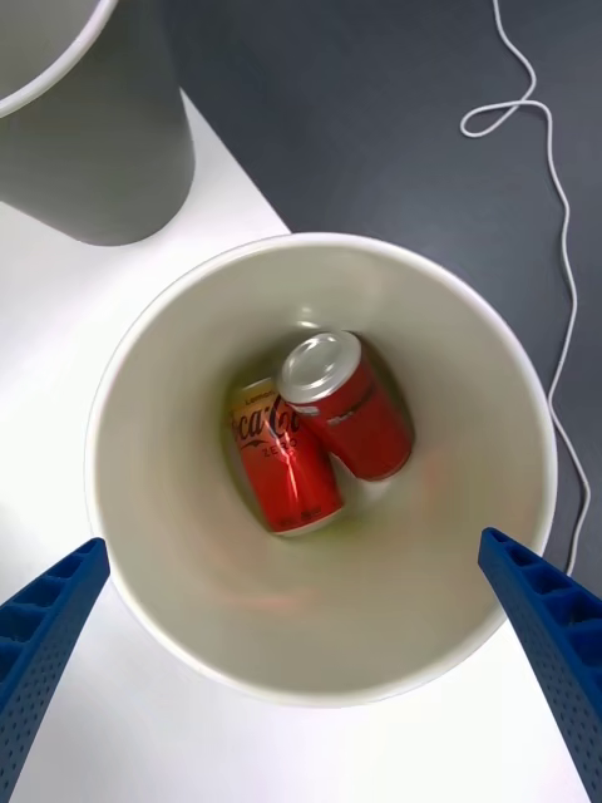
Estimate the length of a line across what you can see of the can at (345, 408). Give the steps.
Physical size ≈ 6.0 cm
Edge pixels: (312, 428), (383, 387)
Size in the image = √((383 - 312)² + (428 - 387)²) = 82 px
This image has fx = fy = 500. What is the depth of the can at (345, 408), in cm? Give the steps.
Depth = focal length · physical size / size in the image = 500 · 6.0 / 82 = 36.6 cm
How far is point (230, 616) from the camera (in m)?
0.261
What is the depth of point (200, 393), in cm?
33.1
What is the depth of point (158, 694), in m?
0.442
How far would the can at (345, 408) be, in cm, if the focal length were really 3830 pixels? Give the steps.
Depth = focal length · physical size / size in the image = 3830 · 6.0 / 82 = 280.2 cm
